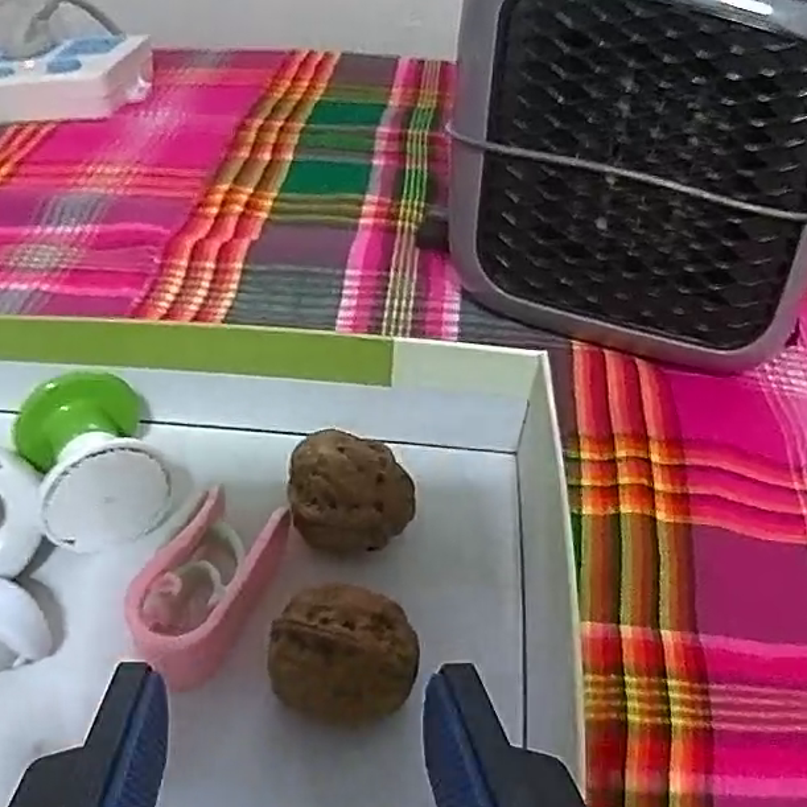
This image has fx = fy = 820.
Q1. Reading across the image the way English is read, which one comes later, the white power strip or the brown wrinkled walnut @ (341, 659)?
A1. The brown wrinkled walnut.

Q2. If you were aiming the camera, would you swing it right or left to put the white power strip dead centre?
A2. Left.

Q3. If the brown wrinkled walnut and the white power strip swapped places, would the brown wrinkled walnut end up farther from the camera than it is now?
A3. Yes.

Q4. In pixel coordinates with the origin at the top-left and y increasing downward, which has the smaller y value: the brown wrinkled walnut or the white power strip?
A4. The white power strip.

